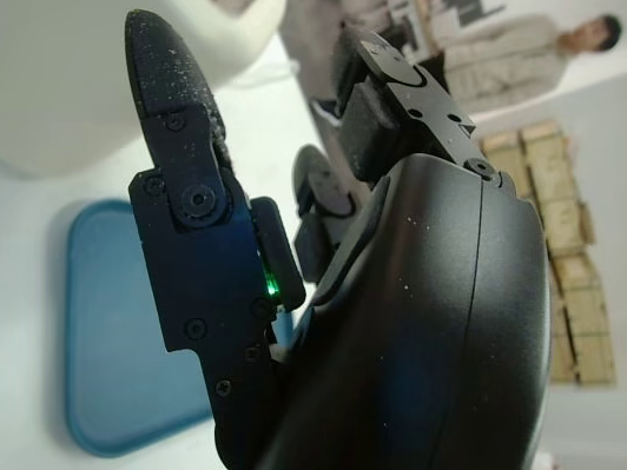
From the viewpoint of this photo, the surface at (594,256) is 3.4 m away.
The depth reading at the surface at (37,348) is 0.2 m.
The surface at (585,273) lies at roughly 3.4 m from the camera.
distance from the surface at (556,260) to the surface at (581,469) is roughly 2.0 m
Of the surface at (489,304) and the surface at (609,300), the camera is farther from the surface at (609,300).
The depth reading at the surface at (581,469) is 3.4 m.
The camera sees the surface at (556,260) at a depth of 3.5 m.
